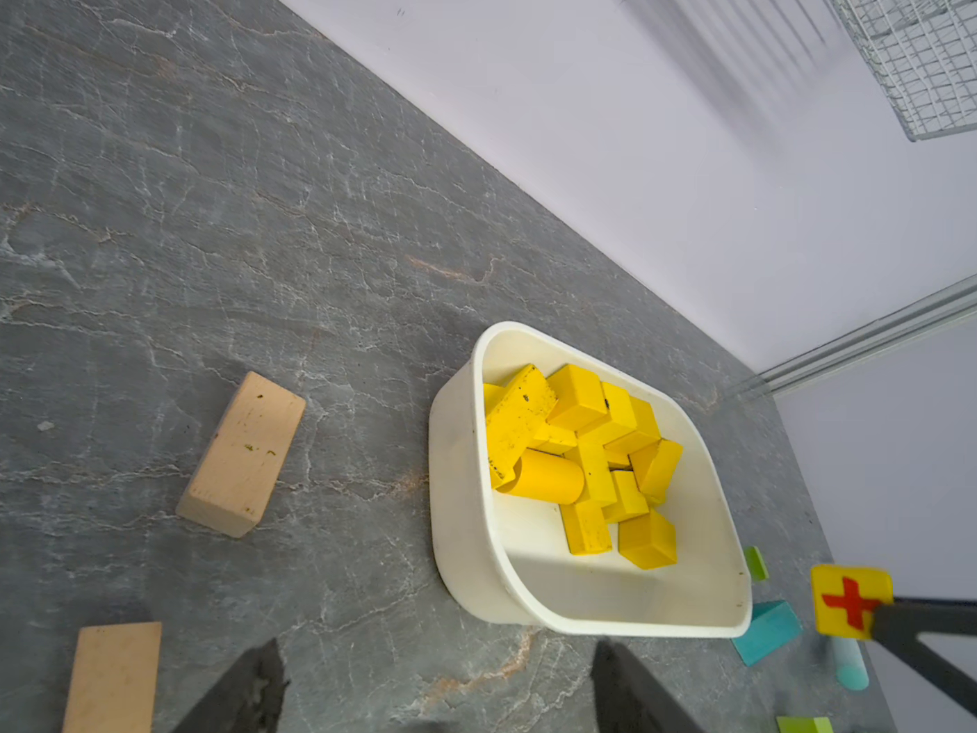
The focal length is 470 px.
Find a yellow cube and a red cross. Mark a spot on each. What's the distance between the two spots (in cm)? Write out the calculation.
Yellow cube: pixel (580, 406), depth: about 30.5 cm
Red cross: pixel (848, 600), depth: about 20.5 cm
Offset across the image: about 11.7 cm
Depth offset = 30.5 - 20.5 = 10.0 cm
Total distance = sqrt(offset across the image^2 + depth offset^2) = sqrt(11.7^2 + 10.0^2) = 15.4 cm
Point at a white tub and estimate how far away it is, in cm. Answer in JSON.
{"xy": [511, 572], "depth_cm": 20.6}
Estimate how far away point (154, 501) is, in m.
0.197
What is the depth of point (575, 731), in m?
0.275
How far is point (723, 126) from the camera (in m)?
0.503
